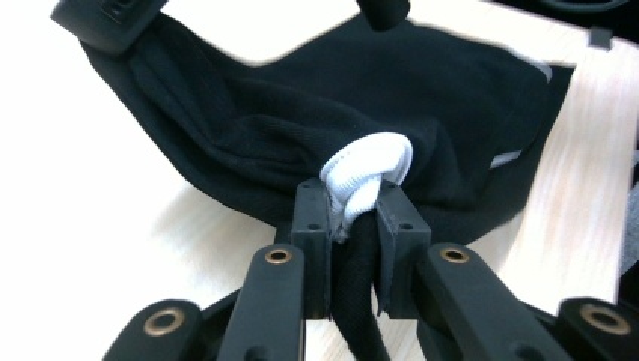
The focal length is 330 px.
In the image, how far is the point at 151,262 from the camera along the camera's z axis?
17.1 centimetres

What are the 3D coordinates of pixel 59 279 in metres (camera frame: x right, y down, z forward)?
(-0.130, 0.050, 0.163)

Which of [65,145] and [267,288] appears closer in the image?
[267,288]

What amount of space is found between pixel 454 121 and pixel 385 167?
175 mm

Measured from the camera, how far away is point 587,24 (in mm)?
388

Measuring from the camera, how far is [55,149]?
21.5 cm

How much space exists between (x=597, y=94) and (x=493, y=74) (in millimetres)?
105

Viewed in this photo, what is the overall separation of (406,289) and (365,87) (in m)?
0.23

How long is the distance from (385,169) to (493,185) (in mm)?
149

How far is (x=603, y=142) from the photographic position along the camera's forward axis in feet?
0.85

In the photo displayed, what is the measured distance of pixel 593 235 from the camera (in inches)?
7.90

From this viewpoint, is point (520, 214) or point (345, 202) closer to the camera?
point (345, 202)

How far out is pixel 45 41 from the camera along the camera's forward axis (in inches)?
11.70

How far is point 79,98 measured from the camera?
0.25 m

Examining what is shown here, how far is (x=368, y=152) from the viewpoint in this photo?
108 mm

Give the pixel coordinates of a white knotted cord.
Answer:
[369,169]

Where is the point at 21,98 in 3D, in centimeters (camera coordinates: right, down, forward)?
(-22.3, -6.2, 24.4)

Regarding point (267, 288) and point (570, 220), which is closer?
point (267, 288)
